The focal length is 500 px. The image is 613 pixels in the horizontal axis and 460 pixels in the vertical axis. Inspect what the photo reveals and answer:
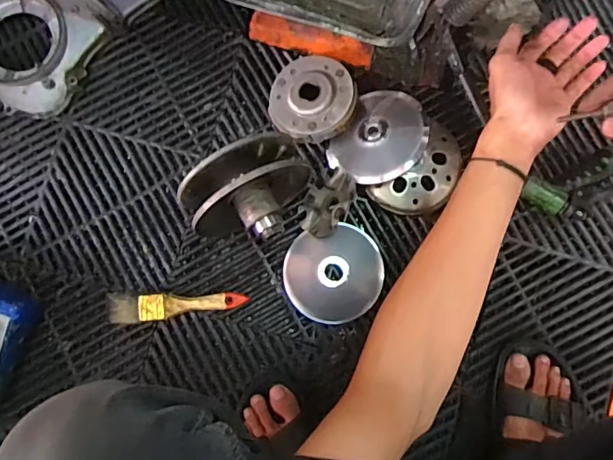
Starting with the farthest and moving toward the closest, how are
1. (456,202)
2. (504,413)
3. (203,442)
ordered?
1. (504,413)
2. (456,202)
3. (203,442)

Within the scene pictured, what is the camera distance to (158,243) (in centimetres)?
67.8

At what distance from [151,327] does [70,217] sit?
7.23 inches

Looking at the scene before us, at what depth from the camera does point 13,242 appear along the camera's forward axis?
685 millimetres

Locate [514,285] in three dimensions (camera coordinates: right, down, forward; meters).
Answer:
(0.274, 0.072, 0.651)

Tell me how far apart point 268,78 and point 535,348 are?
502 mm

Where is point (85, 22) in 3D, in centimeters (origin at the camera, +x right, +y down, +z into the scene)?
(-29.6, -27.9, 67.5)

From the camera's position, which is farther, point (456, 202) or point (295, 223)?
point (295, 223)

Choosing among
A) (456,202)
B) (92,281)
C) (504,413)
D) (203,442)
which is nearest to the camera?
(203,442)

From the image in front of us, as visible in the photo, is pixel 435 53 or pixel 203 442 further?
pixel 435 53

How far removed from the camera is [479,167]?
0.451 m

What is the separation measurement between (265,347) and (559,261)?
403 mm

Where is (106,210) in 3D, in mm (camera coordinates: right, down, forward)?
(-270, -27, 685)

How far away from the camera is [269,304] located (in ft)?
2.180

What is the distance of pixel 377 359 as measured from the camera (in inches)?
15.32

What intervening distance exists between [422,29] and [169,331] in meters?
0.524

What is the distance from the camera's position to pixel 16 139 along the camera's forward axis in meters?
0.693

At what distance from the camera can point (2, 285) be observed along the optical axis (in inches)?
26.17

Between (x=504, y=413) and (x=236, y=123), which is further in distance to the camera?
(x=236, y=123)

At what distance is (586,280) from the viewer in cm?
64.5

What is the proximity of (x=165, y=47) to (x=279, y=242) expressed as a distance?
0.322 metres

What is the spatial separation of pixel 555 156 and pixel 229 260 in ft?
1.511

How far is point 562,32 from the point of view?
494 millimetres
